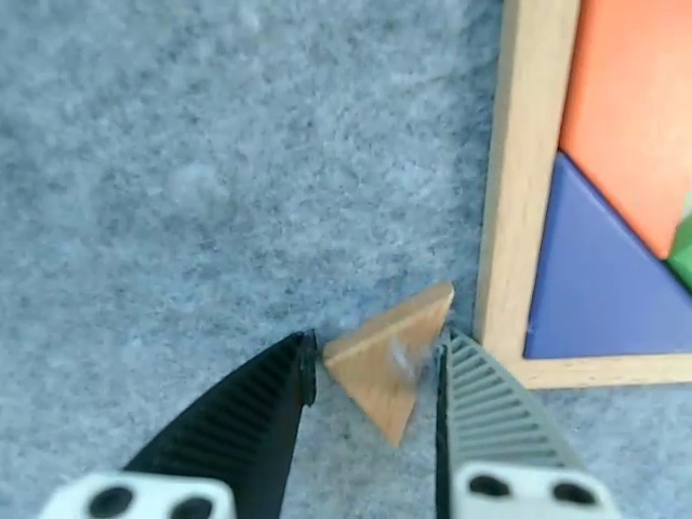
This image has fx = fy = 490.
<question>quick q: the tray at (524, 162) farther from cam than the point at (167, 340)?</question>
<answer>no</answer>
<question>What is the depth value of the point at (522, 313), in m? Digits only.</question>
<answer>0.108</answer>
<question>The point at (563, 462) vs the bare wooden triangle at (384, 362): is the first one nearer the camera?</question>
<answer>yes</answer>
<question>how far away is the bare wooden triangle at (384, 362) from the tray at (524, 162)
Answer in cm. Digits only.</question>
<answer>5.6</answer>
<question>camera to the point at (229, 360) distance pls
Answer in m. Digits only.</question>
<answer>0.123</answer>
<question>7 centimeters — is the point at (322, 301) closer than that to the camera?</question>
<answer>no</answer>
